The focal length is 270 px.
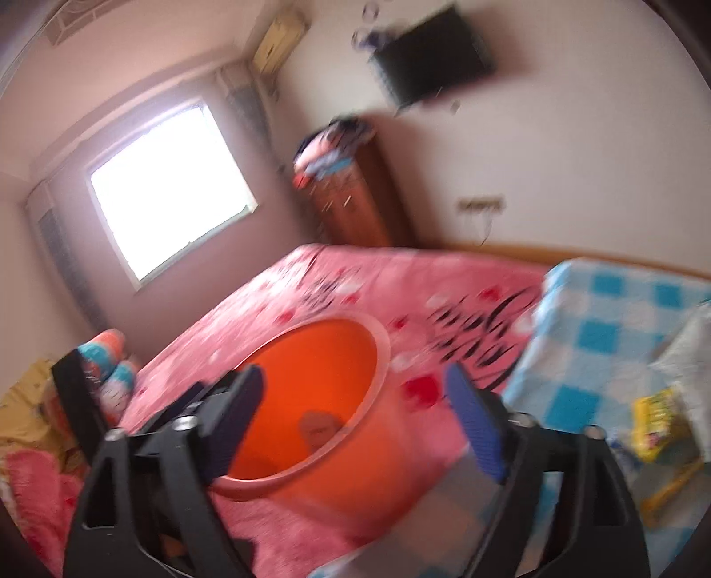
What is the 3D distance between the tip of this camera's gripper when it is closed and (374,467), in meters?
0.109

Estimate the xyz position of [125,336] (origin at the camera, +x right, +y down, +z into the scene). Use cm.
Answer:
(-222.6, 40.1, 188.9)

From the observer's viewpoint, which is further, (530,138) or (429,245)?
(429,245)

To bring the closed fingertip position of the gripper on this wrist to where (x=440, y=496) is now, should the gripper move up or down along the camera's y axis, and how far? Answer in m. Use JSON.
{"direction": "down", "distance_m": 0.157}

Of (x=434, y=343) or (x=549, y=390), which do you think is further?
(x=434, y=343)

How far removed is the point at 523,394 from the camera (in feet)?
0.813

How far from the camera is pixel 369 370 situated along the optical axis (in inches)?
11.48

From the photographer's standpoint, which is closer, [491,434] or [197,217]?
[491,434]

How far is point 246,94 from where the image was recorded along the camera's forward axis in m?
2.008

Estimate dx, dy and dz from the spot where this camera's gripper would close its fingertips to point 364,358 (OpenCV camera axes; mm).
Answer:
(6, 33, 164)

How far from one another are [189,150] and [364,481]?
294.3cm

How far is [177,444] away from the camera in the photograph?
61mm

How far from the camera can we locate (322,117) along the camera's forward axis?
2.032 m

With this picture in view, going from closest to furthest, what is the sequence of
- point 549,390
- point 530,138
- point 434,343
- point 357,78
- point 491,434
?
point 491,434 → point 549,390 → point 434,343 → point 530,138 → point 357,78

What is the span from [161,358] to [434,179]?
6.744 ft

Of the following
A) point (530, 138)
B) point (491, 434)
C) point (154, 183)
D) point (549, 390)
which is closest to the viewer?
point (491, 434)

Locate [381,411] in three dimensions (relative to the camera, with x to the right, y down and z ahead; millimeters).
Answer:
(17, 83, 180)

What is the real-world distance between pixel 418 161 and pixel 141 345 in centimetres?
285.6

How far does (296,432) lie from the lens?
1.071ft

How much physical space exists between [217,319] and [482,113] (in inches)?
70.35

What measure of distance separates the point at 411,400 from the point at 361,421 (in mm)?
318

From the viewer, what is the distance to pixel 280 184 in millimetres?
2500

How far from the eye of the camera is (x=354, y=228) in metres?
2.219

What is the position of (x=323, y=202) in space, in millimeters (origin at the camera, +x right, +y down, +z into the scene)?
(-302, -811, 2319)

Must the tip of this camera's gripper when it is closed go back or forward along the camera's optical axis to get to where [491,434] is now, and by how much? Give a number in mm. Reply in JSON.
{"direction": "back", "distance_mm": 55}

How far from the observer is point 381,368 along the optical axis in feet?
0.663

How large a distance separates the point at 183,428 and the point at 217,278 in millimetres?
2635
